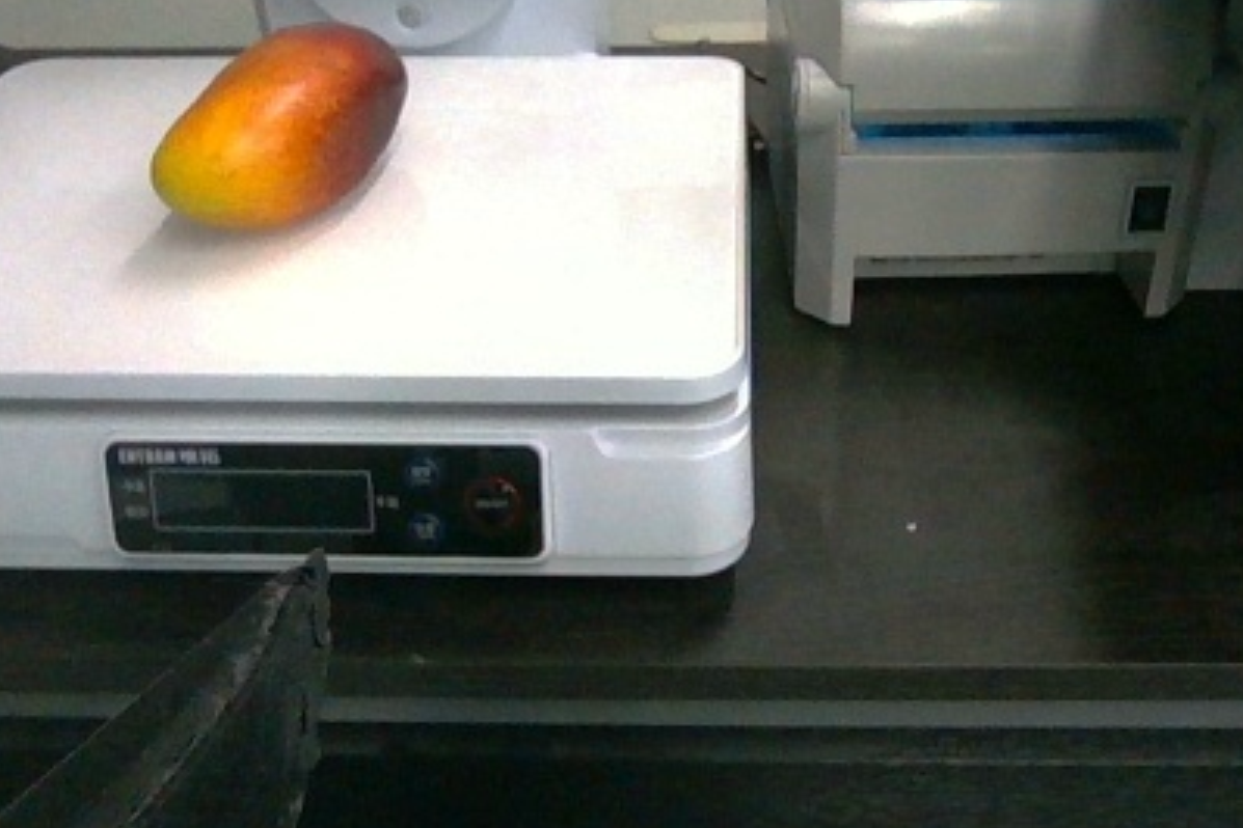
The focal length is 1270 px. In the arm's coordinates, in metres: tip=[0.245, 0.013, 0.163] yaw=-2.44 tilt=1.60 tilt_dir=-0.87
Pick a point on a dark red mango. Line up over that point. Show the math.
Dark red mango: pixel (281, 126)
Where the gripper would land: below the image
Gap right in the image ≈ -0.159 m
Gap up in the image ≈ 0.320 m
Image right, in the arm's axes = (cos(yaw), sin(yaw)) = (cos(-2.44), sin(-2.44)) = (-0.764, -0.645)
Image up, in the arm's axes = (-sin(yaw), cos(yaw)) = (0.645, -0.764)
Move = gap right × image right + gap up × image up = -0.159 × (-0.764, -0.645) + 0.320 × (0.645, -0.764) = (0.328, -0.142) m
Goal = tip + move = (0.245, 0.013) + (0.328, -0.142) = (0.573, -0.129) m
Distance to move = √(0.328² + (-0.142)²) = 0.357 m
Lined up to begin with (within 0.02 m)? 0.357 ≥ 0.02, so no
